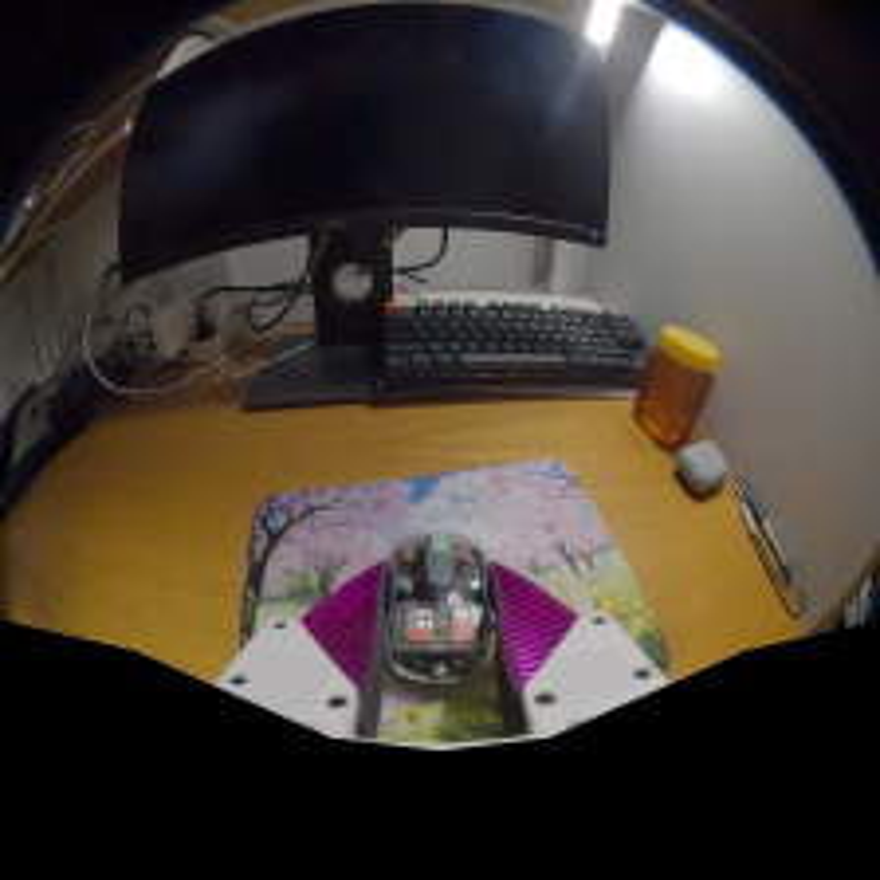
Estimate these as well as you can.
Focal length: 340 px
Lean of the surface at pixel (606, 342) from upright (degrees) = 77
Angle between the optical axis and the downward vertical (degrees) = 49
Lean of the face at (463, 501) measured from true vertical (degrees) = 89
